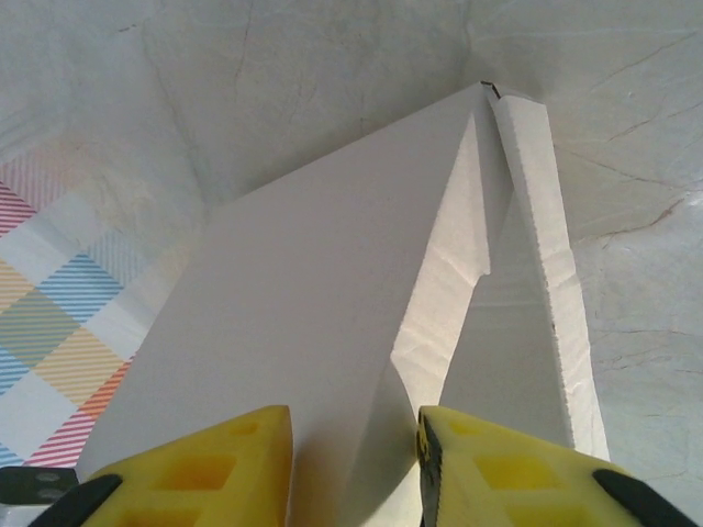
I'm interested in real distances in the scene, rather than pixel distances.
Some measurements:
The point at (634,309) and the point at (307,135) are 16 cm apart.
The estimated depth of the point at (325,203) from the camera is 17 cm.
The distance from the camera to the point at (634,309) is 17 cm.
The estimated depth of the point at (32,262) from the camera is 66 cm.
